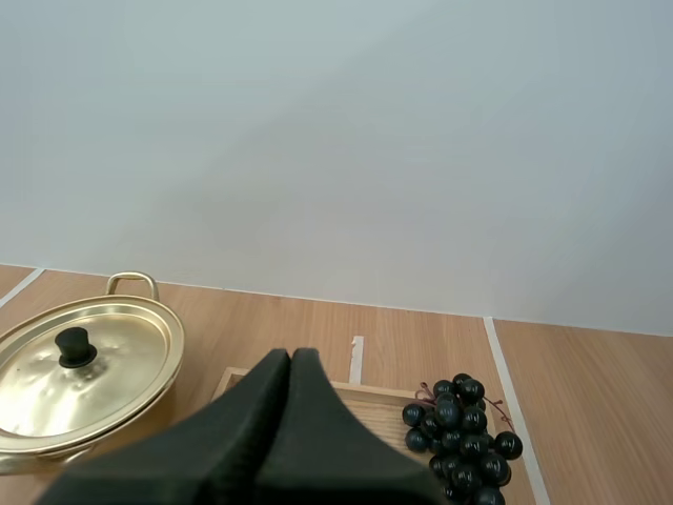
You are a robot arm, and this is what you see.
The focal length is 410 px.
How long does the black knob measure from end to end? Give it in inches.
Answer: 1.3 in
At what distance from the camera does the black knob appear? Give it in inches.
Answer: 13.1 in
